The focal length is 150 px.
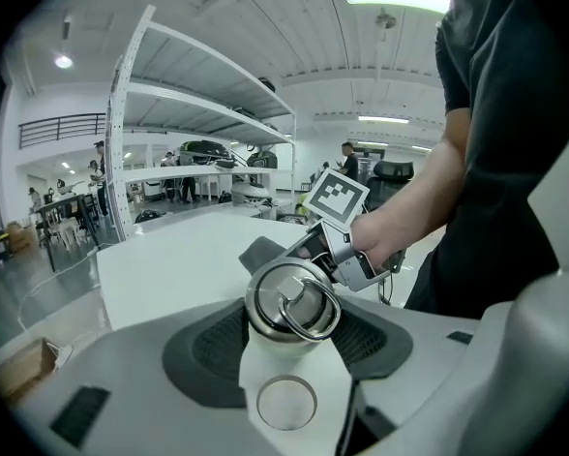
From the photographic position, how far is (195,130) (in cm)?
114.4

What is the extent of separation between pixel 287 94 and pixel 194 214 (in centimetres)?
314.1

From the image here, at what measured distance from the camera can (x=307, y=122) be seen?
390.8cm

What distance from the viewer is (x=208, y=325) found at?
0.06 metres

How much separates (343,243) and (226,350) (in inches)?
6.06

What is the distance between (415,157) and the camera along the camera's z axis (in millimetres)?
4104

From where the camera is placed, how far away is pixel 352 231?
17.8cm

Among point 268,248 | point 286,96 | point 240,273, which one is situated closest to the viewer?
point 268,248

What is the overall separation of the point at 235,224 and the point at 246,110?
4.141 ft

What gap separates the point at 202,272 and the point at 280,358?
0.24m

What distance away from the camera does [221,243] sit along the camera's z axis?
43.4 cm

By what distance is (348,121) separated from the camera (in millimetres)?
3533

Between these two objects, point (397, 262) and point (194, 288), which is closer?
point (194, 288)

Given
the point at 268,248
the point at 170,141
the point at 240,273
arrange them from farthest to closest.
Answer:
the point at 170,141
the point at 240,273
the point at 268,248

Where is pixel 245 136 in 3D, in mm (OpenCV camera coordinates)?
(-463, -1067, 1519)

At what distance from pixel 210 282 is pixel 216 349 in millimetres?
232

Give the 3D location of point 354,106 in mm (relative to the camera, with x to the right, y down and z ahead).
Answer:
(1772, -3109, 2837)

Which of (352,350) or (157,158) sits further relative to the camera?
(157,158)

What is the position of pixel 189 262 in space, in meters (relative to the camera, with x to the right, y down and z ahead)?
(-0.240, 0.088, 0.327)

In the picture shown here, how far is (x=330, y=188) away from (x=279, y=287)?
0.455 ft

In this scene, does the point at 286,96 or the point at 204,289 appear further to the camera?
the point at 286,96

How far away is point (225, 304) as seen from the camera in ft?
0.30

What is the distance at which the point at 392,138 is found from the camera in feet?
13.72
